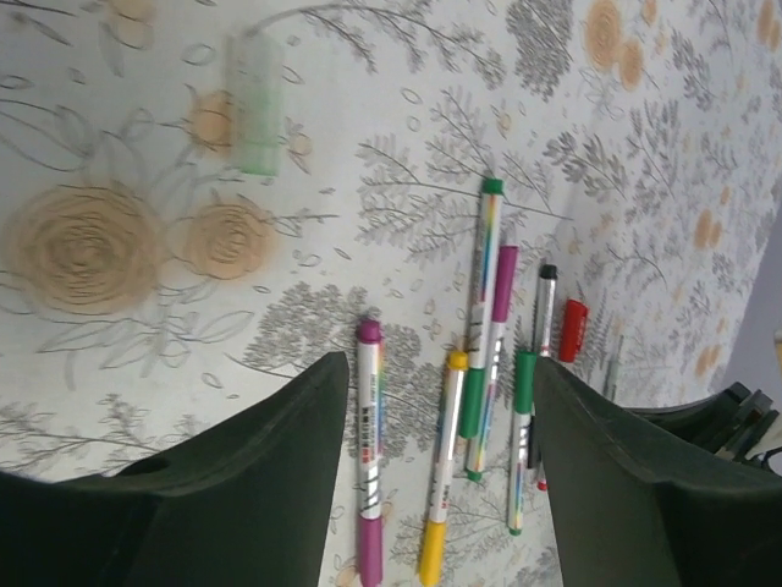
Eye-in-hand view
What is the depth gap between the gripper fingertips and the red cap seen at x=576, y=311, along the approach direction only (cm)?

It's 14.1 cm.

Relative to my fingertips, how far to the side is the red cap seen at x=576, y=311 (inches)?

3.4 in to the right or so.

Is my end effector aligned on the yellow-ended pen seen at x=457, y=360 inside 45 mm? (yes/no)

no

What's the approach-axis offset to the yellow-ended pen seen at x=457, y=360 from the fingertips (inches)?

Close to 2.8 in.

